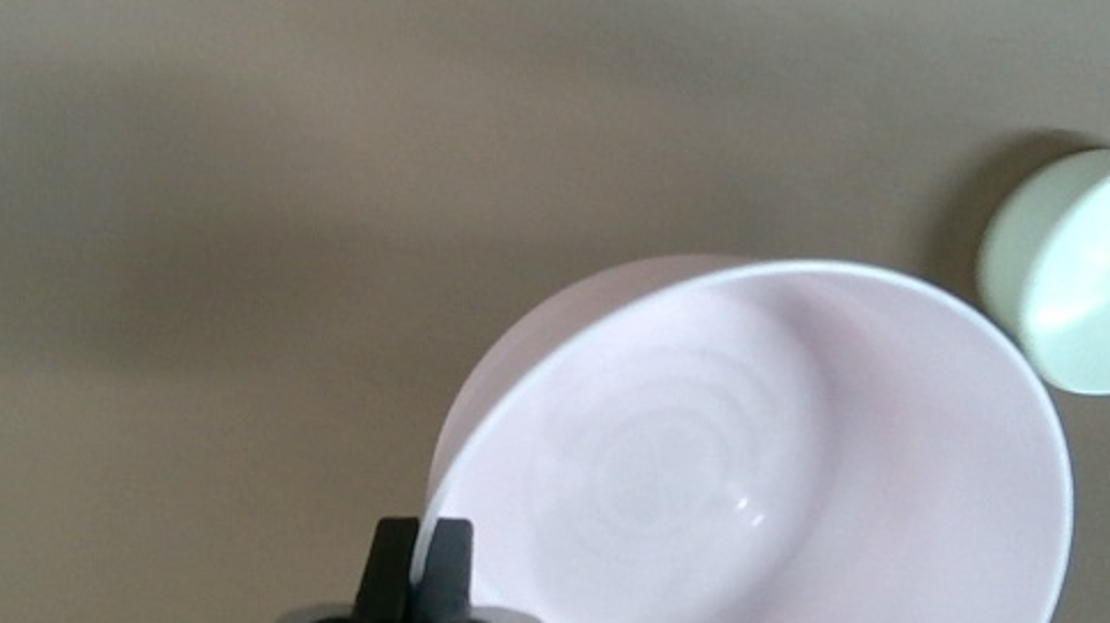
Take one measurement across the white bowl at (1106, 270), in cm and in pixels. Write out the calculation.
Real span ≈ 11.5 cm
Opposite edges: (1090, 150), (1090, 394)
Span in the image = 394 − 150 = 244 px
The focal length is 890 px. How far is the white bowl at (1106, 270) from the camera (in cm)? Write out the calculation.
Depth = focal length × real span ÷ span in the image = 890 × 11.5 ÷ 244 = 41.9 cm
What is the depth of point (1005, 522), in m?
0.173
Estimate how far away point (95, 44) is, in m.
0.316
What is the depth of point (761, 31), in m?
0.362
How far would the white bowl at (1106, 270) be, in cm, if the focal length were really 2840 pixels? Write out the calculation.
Depth = focal length × real span ÷ span in the image = 2840 × 11.5 ÷ 244 = 133.9 cm
